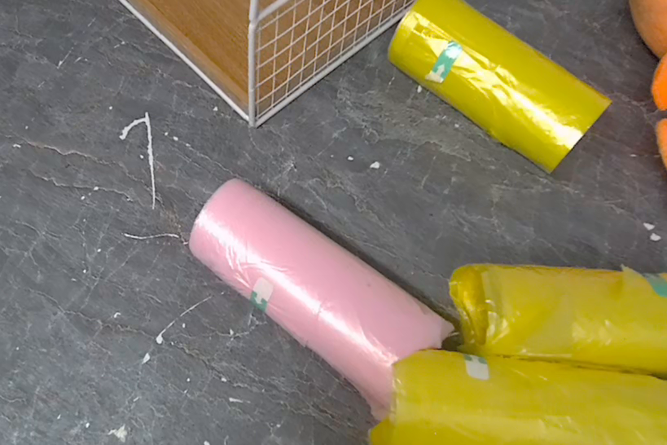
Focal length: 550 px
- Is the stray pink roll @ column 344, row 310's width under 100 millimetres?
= Yes.
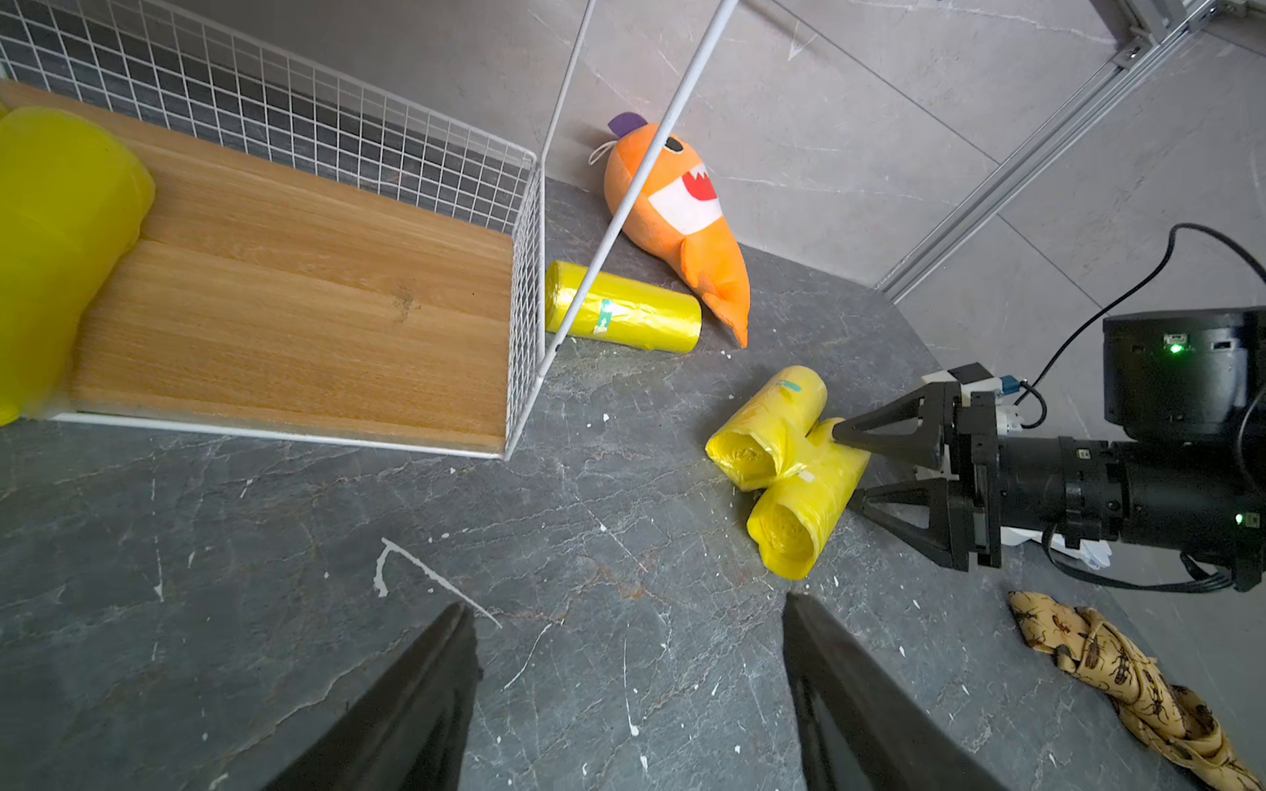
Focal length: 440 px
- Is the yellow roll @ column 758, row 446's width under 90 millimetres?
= Yes.
